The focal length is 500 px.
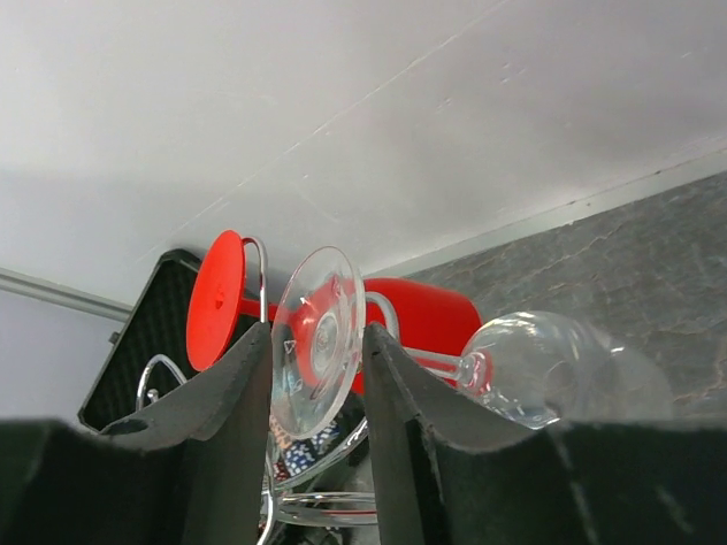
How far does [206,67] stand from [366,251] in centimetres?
33.7

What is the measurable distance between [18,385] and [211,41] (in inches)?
29.00

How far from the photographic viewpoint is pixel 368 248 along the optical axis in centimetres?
66.9

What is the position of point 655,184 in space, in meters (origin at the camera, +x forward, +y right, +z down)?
(0.464, 0.259, -0.078)

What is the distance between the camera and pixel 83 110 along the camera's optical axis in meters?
0.450

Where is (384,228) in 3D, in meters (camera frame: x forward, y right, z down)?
(0.616, 0.025, -0.054)

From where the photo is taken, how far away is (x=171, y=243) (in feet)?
2.258

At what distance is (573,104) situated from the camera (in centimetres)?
41.5

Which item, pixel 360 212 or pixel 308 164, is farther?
pixel 360 212

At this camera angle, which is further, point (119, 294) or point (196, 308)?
point (119, 294)

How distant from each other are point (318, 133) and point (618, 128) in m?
0.258

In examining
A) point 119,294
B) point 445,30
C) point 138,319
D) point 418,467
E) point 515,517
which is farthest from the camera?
point 119,294

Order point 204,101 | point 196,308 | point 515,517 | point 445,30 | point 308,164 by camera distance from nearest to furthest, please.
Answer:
point 515,517
point 196,308
point 445,30
point 204,101
point 308,164

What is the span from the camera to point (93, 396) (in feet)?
2.429

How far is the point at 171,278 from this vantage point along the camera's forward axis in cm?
69.3

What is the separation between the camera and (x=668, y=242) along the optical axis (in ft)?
1.446

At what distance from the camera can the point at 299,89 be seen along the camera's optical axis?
16.37 inches

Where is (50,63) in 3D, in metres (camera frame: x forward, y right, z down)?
(0.397, -0.265, -0.177)

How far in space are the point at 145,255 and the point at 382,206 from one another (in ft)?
1.280

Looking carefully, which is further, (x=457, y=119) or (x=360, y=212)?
(x=360, y=212)

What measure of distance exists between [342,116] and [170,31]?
154 mm

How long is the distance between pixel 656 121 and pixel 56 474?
491 millimetres

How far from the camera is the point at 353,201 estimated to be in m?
0.567
